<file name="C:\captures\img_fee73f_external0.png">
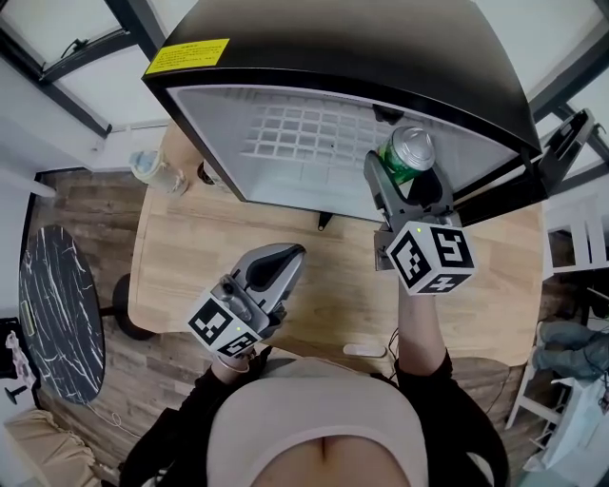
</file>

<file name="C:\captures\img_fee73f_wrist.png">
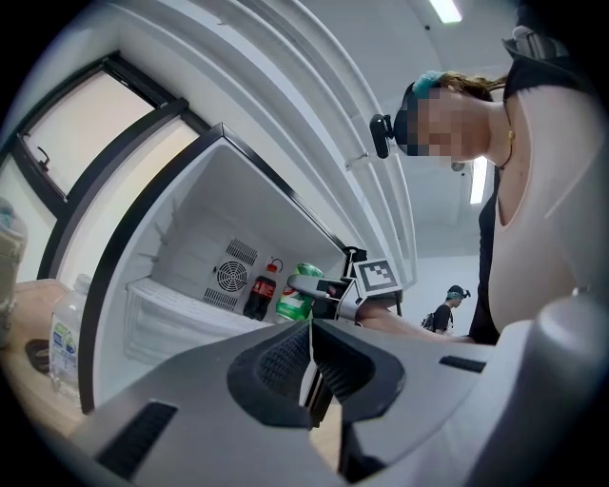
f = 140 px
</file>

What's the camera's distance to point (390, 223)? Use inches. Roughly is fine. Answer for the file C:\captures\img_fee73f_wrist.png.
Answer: 51
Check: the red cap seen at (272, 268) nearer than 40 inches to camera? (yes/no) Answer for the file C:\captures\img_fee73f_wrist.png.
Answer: yes
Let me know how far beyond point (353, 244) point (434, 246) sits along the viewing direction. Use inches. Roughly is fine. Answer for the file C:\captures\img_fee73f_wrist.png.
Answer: 36
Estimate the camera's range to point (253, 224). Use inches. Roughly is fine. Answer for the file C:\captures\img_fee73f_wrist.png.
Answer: 14
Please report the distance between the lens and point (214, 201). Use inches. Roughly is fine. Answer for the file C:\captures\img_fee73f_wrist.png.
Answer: 11
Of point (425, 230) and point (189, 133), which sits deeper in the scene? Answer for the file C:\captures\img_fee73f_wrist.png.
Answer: point (425, 230)
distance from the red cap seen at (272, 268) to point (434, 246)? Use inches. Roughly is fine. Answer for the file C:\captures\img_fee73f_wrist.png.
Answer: 131
